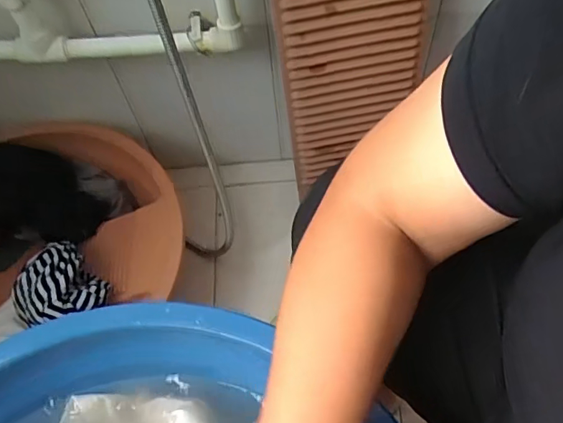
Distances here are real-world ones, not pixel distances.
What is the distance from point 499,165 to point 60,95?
79.4 centimetres

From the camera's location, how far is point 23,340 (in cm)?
40.8

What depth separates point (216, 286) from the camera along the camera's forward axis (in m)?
0.903

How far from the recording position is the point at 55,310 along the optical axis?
703 mm

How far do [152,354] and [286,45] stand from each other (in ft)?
1.393

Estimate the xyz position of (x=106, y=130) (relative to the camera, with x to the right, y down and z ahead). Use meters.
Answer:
(-0.298, -0.133, 0.883)

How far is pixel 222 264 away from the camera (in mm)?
925

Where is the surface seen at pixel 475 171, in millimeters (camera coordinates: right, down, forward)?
(99, -19, 245)

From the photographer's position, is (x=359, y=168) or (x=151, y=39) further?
(x=151, y=39)

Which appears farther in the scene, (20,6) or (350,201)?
(20,6)

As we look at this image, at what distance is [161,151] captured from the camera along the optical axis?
0.998 metres

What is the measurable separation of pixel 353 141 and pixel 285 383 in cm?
55.6

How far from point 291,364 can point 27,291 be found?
0.600 meters

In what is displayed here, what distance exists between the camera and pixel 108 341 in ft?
1.372

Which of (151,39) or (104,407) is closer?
(104,407)

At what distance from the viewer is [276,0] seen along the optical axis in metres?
0.614

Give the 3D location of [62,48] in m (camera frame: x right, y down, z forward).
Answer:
(-0.299, -0.218, 0.725)

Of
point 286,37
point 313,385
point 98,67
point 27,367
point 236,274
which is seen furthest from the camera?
point 236,274

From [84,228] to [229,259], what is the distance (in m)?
0.265

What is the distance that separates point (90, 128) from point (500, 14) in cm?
78.7

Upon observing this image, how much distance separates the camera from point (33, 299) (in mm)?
729

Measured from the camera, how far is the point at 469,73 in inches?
9.49

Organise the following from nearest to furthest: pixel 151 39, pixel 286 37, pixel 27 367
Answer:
pixel 27 367 → pixel 286 37 → pixel 151 39
